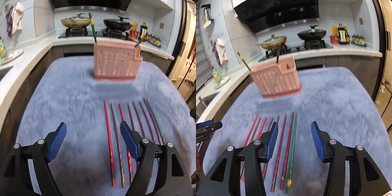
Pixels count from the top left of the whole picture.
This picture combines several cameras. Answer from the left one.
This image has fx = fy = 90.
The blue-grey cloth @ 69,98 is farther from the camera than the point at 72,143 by 93 mm.
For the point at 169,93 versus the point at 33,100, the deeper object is the point at 169,93.
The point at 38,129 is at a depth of 201 mm.
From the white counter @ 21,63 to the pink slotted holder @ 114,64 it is 429 mm.
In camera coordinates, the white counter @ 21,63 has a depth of 310 mm.
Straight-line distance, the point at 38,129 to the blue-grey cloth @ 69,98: 138 mm.
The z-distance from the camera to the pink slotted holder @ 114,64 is 308 mm.
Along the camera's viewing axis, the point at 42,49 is 429 mm out.
